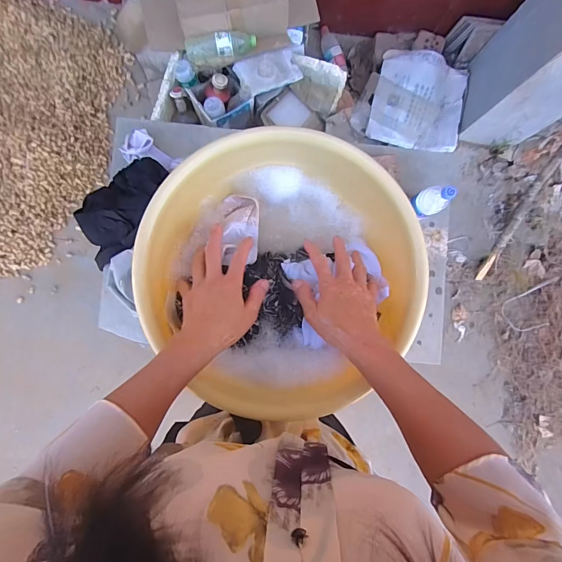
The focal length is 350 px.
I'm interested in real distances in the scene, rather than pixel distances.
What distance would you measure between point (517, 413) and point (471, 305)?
485 millimetres

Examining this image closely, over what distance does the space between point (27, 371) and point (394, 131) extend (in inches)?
65.67

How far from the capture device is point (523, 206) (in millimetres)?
1206

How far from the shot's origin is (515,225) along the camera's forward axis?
124.1 centimetres

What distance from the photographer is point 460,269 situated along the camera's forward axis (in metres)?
1.410

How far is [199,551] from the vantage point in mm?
206

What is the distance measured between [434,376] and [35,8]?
2115 mm

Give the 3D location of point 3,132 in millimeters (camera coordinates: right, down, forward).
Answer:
(-1012, -543, 1277)

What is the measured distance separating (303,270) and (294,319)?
76mm

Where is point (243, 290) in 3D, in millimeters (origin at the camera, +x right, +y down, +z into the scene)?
(-51, 13, 470)

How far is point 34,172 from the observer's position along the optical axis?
1.238 meters

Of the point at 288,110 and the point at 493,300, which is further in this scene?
the point at 493,300

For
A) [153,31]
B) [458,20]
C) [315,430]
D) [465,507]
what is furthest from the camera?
[458,20]

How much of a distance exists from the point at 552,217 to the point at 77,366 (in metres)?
1.967

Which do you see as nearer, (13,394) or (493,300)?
(13,394)

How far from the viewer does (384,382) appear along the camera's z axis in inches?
15.99

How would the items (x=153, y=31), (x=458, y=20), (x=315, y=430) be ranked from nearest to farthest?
(x=315, y=430) → (x=153, y=31) → (x=458, y=20)

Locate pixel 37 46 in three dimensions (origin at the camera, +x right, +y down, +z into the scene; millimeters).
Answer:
(-931, -899, 1338)

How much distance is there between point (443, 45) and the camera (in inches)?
53.63

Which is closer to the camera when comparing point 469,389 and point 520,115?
point 520,115

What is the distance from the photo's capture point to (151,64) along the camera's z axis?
136.1cm

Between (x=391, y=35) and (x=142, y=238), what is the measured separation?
4.691ft

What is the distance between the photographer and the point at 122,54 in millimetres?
1377
